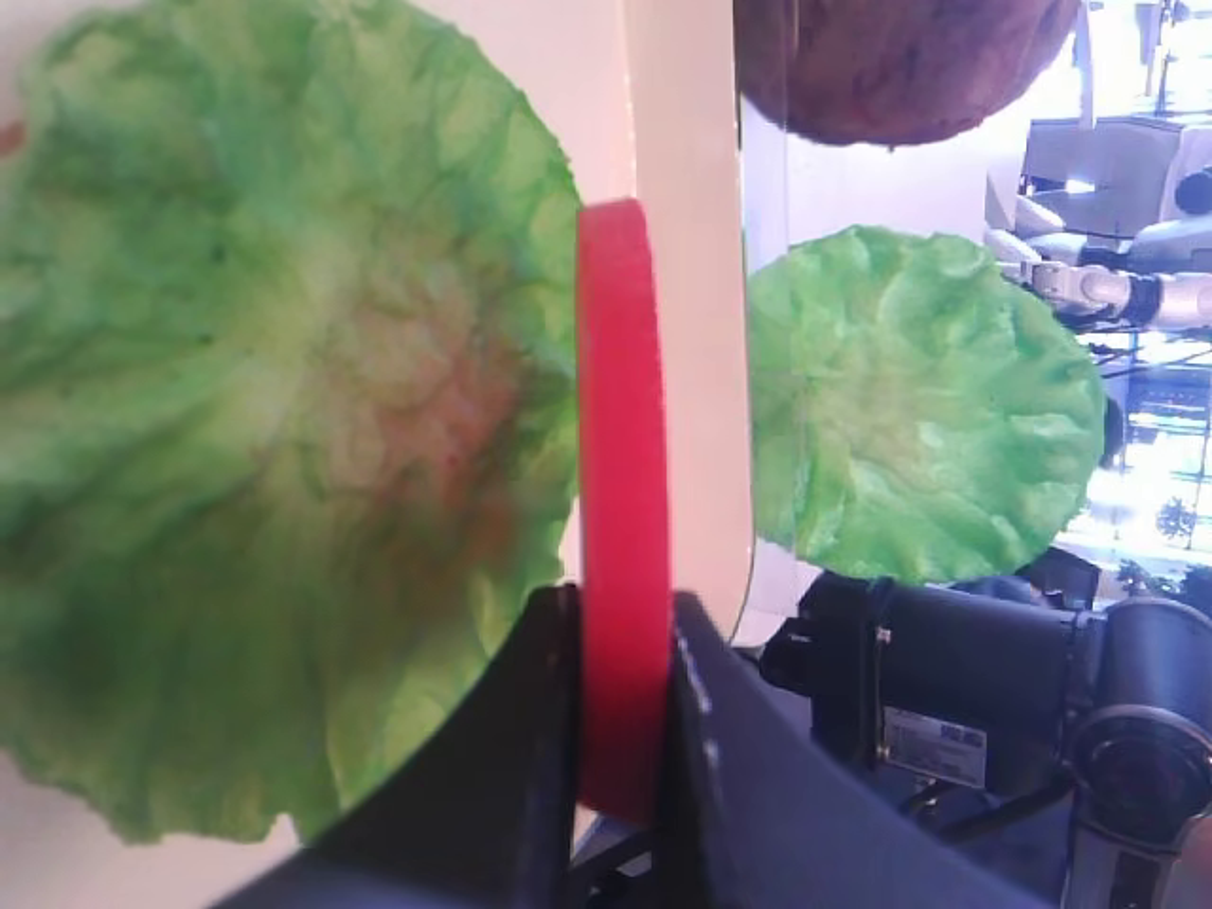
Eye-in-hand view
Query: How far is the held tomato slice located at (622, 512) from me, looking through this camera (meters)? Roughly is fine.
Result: The camera is 0.10 meters from the held tomato slice located at (622, 512).
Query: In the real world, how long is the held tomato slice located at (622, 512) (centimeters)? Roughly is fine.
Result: 7 centimeters, roughly.
